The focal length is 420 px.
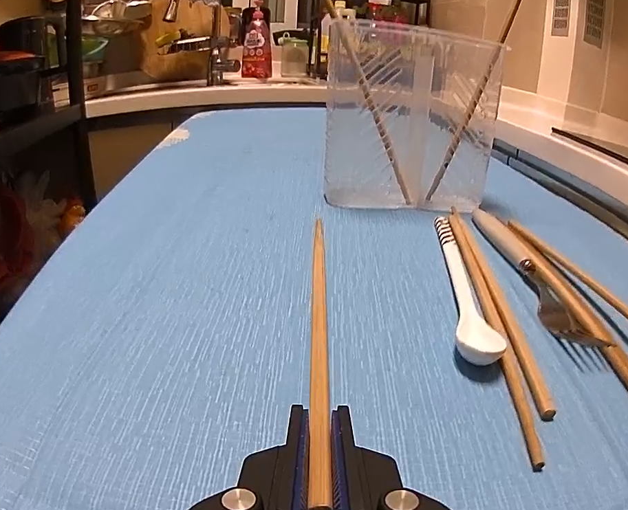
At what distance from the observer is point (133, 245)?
27.5cm

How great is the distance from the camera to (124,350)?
0.581 feet

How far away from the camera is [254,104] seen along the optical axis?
3.086 ft

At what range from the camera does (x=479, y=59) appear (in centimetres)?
30.6

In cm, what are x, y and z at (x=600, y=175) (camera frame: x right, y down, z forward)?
(35.6, -11.3, 43.9)

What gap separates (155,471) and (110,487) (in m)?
0.02

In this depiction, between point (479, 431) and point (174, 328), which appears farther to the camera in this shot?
point (174, 328)

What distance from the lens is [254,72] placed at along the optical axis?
1350 mm

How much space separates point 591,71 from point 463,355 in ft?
4.04

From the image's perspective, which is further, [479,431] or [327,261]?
[327,261]

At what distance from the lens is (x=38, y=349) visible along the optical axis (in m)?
0.17

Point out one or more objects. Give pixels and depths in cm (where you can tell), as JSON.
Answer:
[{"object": "clear plastic utensil holder", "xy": [409, 118]}, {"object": "wooden chopstick", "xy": [318, 331], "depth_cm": 18.6}]

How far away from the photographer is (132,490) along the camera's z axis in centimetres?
11.2

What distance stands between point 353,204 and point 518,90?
1.06 metres

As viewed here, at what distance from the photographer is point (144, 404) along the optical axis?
5.82 inches

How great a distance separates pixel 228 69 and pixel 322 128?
2.768 feet

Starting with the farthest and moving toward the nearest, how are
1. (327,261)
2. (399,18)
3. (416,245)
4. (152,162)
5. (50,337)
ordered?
1. (399,18)
2. (152,162)
3. (416,245)
4. (327,261)
5. (50,337)

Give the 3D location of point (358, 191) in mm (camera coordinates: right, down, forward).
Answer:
(36, -53, 350)
